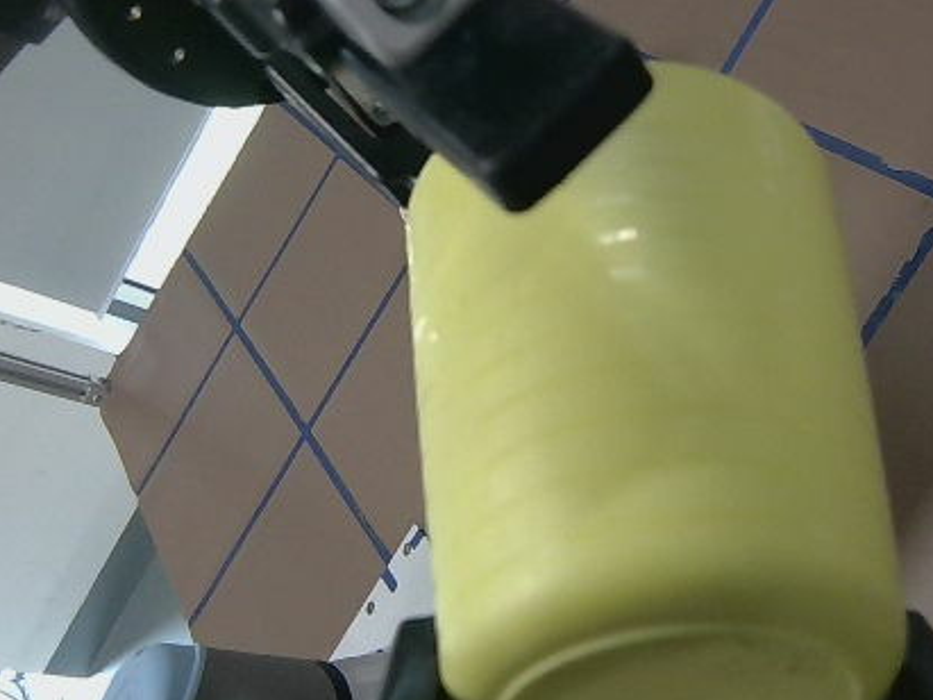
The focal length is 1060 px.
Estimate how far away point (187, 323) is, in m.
1.323
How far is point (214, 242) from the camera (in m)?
1.344
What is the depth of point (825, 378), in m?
0.146
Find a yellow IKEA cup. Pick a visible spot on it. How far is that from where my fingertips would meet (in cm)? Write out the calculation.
Where the fingertips would meet: pixel (661, 669), depth ≈ 16.0 cm
Yellow IKEA cup: pixel (673, 612), depth ≈ 12.3 cm
Forward = object depth − fingertip depth = 12.3 − 16.0 = -3.7 cm
Right of the fingertips ≈ -0.1 cm
Down from the fingertips ≈ -2.0 cm
Straight-line distance = √(forward² + right² + down²) = √((-3.7)² + (-0.1)² + (-2.0)²) = 4.2 cm
